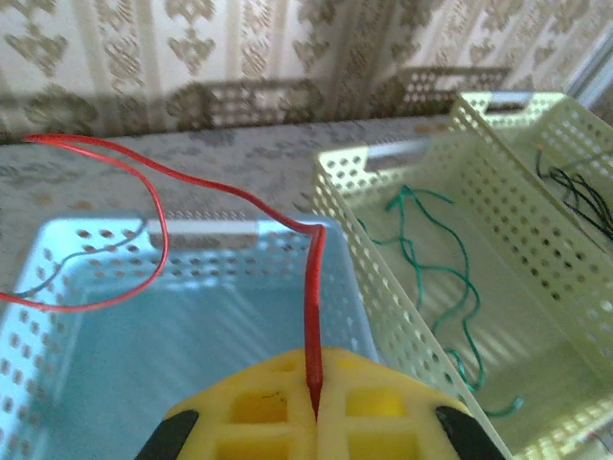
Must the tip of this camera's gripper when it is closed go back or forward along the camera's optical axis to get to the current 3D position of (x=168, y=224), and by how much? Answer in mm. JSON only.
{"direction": "forward", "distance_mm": 173}

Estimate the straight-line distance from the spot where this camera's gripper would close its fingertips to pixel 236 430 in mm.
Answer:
38

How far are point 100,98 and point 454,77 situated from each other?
49.6 centimetres

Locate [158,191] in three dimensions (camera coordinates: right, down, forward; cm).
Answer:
(-15.8, -4.1, 38.9)

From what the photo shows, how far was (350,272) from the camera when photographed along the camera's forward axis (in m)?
0.263

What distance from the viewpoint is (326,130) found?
516mm

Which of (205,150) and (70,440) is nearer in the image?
(70,440)

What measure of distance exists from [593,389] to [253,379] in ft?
1.269

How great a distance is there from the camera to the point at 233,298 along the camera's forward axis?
1.059 ft

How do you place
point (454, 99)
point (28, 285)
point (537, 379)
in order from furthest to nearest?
point (454, 99) → point (537, 379) → point (28, 285)

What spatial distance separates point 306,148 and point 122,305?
28.8 cm

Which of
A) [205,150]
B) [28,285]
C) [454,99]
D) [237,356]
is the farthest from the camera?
[454,99]

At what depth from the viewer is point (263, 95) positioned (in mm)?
478

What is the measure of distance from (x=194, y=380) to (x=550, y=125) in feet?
1.990

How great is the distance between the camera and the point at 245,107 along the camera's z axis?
1.581 feet

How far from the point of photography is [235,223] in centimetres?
27.6

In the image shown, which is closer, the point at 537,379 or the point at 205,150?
the point at 537,379

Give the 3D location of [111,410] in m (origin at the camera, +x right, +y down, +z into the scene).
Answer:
(-0.135, 0.122, 0.251)

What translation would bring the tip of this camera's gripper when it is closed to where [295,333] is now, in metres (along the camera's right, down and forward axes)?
(-0.014, 0.051, 0.219)

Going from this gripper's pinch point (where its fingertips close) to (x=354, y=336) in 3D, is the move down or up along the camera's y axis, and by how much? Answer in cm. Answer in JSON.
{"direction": "down", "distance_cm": 3.5}

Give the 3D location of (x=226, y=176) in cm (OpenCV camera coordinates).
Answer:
(-9.4, -6.1, 42.1)

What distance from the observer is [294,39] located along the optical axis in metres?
0.439

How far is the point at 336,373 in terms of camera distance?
76 mm

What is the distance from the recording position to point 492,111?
1.757ft

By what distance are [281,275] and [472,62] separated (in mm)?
472

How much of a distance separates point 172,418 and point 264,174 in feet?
1.267
